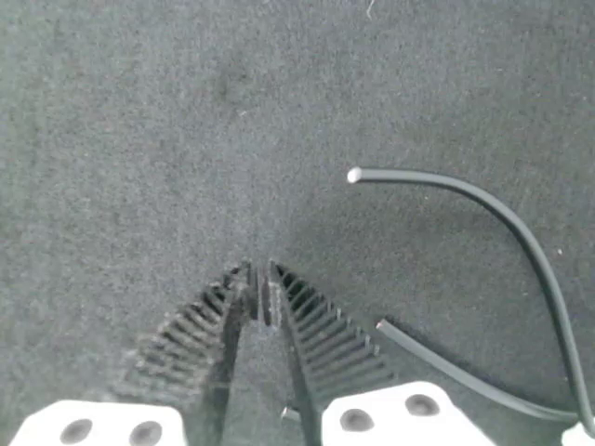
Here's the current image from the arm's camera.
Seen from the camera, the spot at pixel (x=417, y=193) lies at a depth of 14.1 cm.
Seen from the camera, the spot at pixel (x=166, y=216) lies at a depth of 14.2 cm.
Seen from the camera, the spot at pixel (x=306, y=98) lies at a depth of 13.7 cm.
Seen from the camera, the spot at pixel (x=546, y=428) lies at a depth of 15.0 cm.
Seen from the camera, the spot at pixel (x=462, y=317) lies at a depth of 14.5 cm.
